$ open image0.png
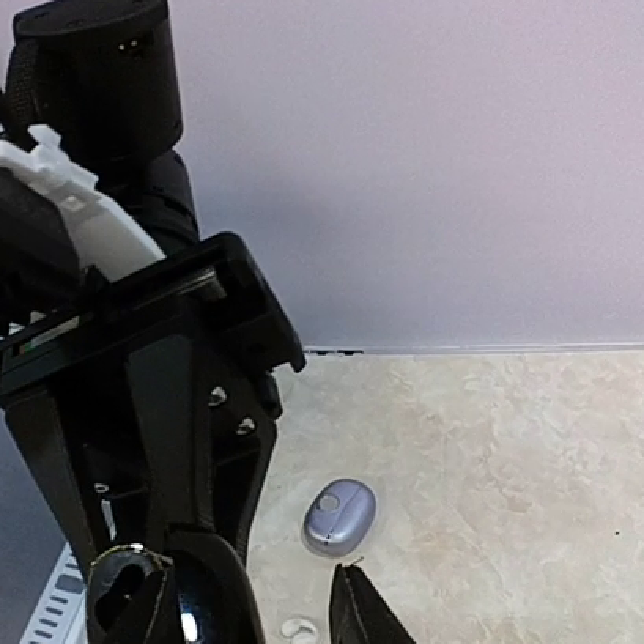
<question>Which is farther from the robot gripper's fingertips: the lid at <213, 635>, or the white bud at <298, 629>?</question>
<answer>the white bud</answer>
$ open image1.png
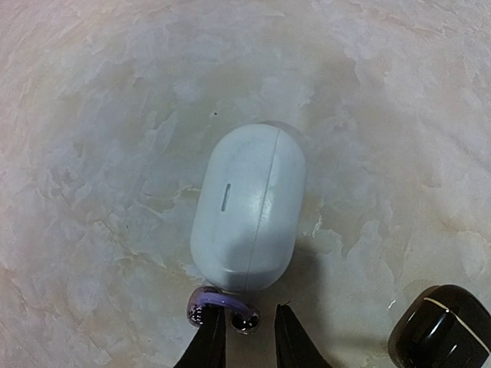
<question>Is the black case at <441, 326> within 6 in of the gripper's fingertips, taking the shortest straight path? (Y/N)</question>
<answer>Y</answer>
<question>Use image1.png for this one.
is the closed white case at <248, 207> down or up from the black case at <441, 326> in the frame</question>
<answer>up</answer>
